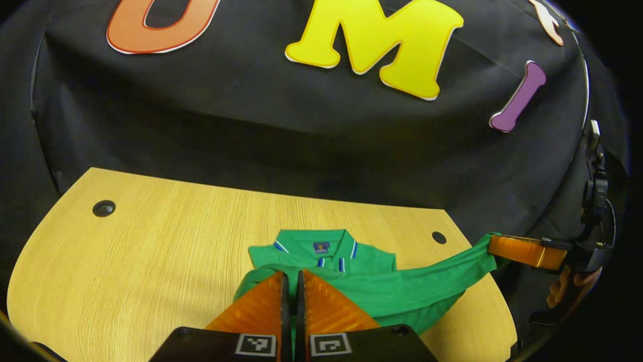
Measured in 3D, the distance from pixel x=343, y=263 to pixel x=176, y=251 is 0.306 metres.
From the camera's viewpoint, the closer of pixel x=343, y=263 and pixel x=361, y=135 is pixel x=343, y=263.
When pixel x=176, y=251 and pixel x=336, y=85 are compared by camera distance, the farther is pixel x=336, y=85.
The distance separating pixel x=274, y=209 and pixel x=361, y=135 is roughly 0.277 metres.
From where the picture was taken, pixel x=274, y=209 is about 0.467 metres away.
